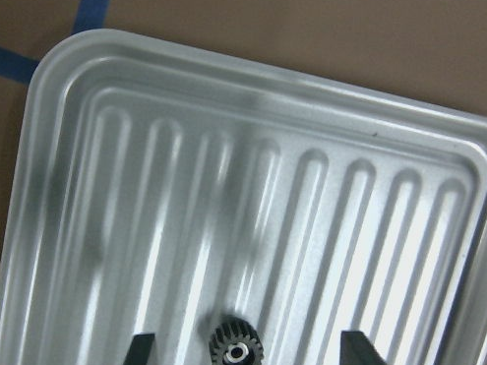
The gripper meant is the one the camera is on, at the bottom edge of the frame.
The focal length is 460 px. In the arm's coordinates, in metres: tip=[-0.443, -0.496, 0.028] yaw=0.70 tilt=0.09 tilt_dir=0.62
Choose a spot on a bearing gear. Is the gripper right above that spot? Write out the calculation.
Bearing gear: at (236, 351)
Spot straight below the gripper: (237, 326)
Gap right in the image ≈ -0.001 m
Gap up in the image ≈ -0.012 m
Image right, in the arm's axes = (cos(yaw), sin(yaw)) = (cos(0.70), sin(0.70)) = (0.765, 0.644)
Image up, in the arm's axes = (-sin(yaw), cos(yaw)) = (-0.644, 0.765)
Move = gap right × image right + gap up × image up = -0.001 × (0.765, 0.644) + (-0.012) × (-0.644, 0.765) = (0.007, -0.010) m
Goal = tip + move = (-0.443, -0.496) + (0.007, -0.010) = (-0.436, -0.506) m
Length of the move = √(0.007² + (-0.010)²) = 0.012 m
Lined up (within 0.02 m)? 0.012 < 0.02, so yes
